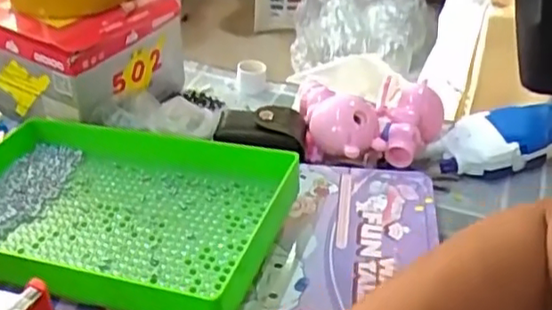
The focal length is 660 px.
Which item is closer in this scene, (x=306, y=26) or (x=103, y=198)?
(x=103, y=198)

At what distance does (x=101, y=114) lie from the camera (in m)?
0.583

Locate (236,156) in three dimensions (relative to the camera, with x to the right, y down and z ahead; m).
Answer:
(-0.030, 0.001, 0.500)

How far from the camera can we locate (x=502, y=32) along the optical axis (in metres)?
0.659

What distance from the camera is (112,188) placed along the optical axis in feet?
1.690

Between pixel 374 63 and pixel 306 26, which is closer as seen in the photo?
pixel 374 63

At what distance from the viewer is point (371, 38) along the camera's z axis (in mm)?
2326

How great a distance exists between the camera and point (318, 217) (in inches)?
19.84

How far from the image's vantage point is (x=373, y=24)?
2362 millimetres

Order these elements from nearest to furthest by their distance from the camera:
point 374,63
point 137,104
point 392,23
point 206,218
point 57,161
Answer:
1. point 206,218
2. point 57,161
3. point 137,104
4. point 374,63
5. point 392,23

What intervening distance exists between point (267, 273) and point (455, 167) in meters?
0.218

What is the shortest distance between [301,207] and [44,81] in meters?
0.253

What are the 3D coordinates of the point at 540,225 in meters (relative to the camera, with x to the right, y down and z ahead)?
(0.146, 0.039, 0.361)

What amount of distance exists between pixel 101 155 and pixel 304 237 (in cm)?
18.8

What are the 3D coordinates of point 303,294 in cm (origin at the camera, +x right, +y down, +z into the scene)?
(1.8, 9.4, 44.4)

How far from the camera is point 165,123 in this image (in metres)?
0.569

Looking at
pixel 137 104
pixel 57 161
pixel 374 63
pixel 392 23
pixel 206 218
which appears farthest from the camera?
pixel 392 23

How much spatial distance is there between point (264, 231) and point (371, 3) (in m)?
2.154

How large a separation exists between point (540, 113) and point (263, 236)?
11.75 inches

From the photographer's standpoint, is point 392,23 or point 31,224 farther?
point 392,23

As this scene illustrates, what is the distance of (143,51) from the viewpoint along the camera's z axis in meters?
0.619

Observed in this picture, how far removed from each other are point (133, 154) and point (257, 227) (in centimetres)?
13.9

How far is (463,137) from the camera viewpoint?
1.900 ft
